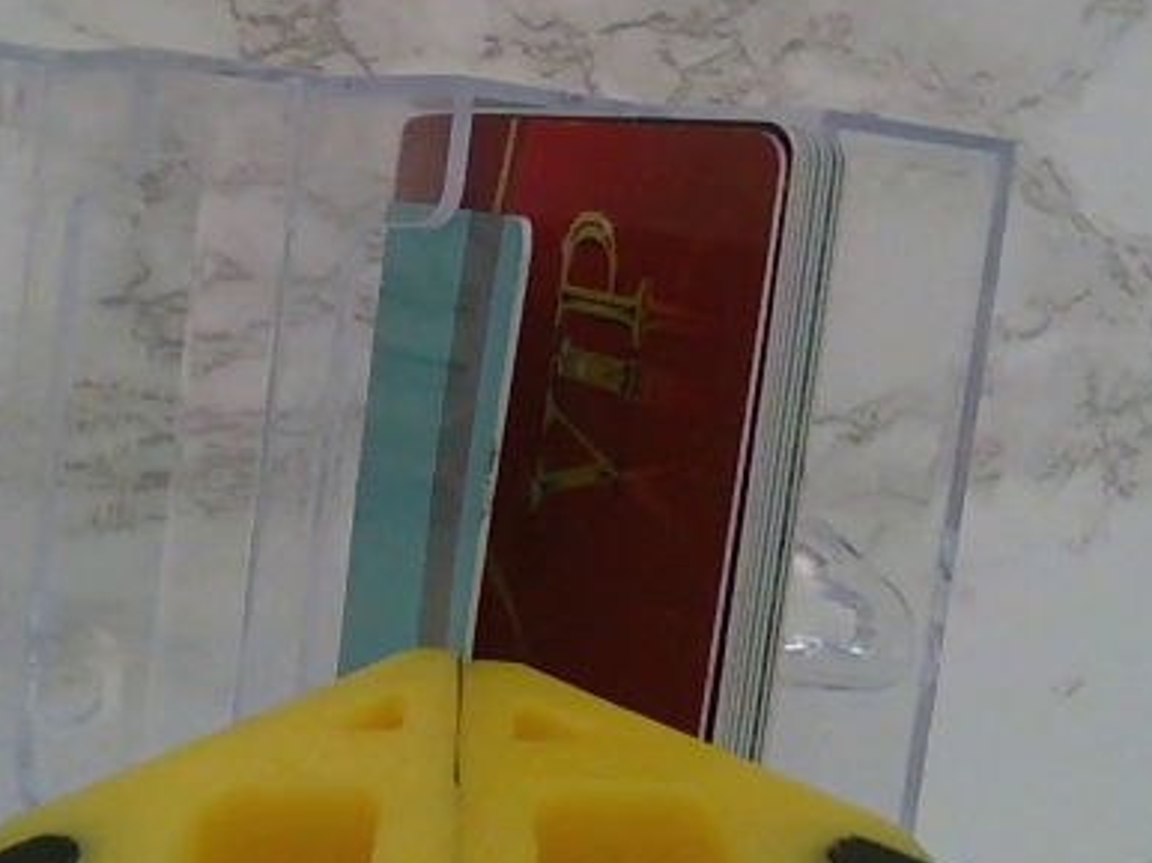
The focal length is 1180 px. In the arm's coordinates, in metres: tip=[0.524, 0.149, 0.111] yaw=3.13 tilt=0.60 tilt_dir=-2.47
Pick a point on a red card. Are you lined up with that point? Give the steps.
Red card: pixel (652, 213)
Where the gripper would land if it went straight down: (164, 466)
Error right in the image ≈ 0.021 m
Error up in the image ≈ 0.040 m
Image right, in the arm's axes = (cos(yaw), sin(yaw)) = (cos(3.13), sin(3.13)) = (-1.000, 0.012)
Image up, in the arm's axes = (-sin(yaw), cos(yaw)) = (-0.012, -1.000)
Move = error right × image right + error up × image up = 0.021 × (-1.000, 0.012) + 0.040 × (-0.012, -1.000) = (-0.021, -0.040) m
Target = tip + move = (0.524, 0.149) + (-0.021, -0.040) = (0.503, 0.109) m
Distance to move = √((-0.021)² + (-0.040)²) = 0.045 m
Lined up (within 0.02 m)? 0.045 ≥ 0.02, so no
